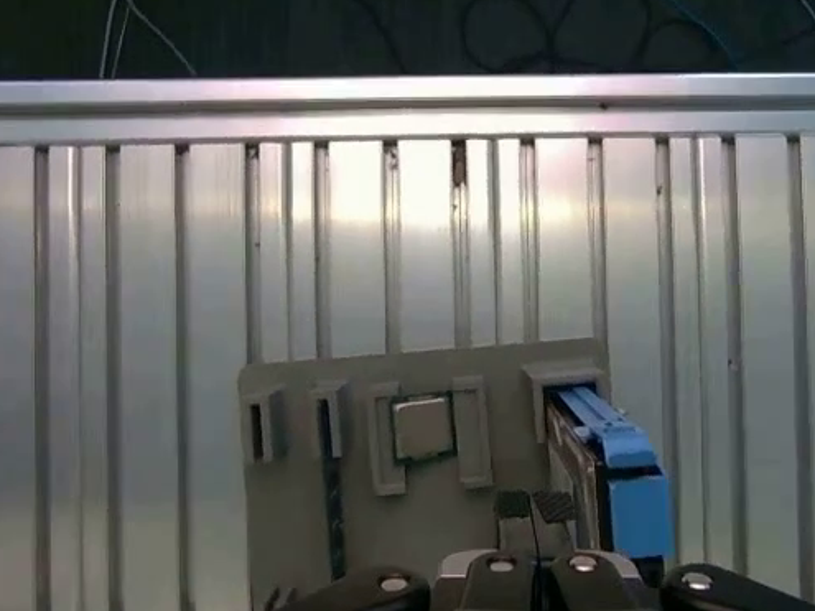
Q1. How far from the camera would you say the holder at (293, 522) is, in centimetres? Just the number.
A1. 36.2

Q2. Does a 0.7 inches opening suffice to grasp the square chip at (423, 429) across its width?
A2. No

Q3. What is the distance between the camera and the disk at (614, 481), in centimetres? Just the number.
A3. 21.9

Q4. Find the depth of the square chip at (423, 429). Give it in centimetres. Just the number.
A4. 35.7

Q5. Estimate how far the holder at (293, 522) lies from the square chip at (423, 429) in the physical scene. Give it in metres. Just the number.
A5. 0.091

